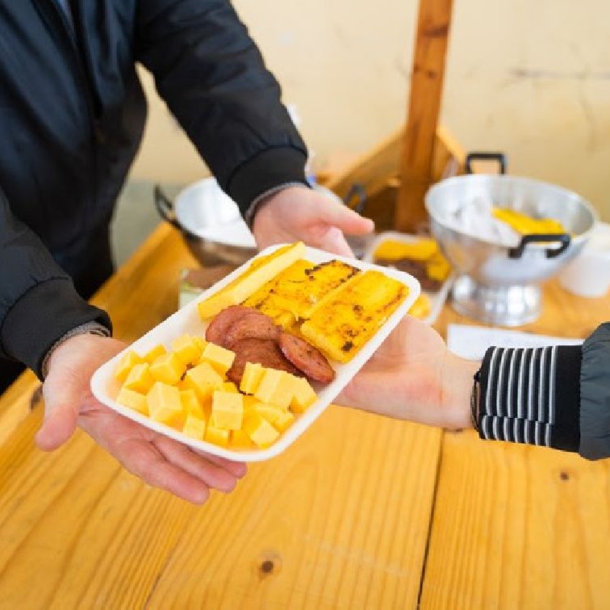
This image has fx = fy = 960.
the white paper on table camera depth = 90cm
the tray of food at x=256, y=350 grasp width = 12cm
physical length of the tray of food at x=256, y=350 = 23cm
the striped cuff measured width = 7cm
